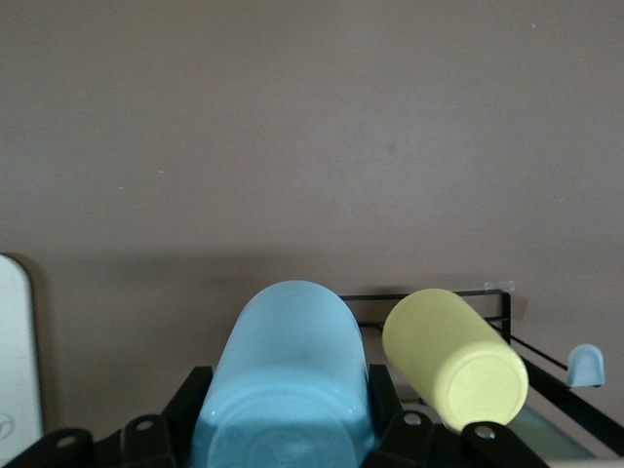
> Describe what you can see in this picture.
A light blue cup and a smaller yellow cup lie tipped with their bases towards the camera, by a black wire rack against a plain greyish-brown wall, with black gripper parts along the bottom and a white object at the left edge.
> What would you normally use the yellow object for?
Holding drinks
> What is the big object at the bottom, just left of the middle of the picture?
It is a light blue plastic cup, seen with its base towards the camera.
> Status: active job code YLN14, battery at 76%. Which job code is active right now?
The active job code is YLN14.
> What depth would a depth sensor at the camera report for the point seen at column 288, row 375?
4.7 inches
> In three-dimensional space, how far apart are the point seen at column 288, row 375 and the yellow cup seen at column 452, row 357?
5.0 inches
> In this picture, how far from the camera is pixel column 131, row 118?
13.6 inches
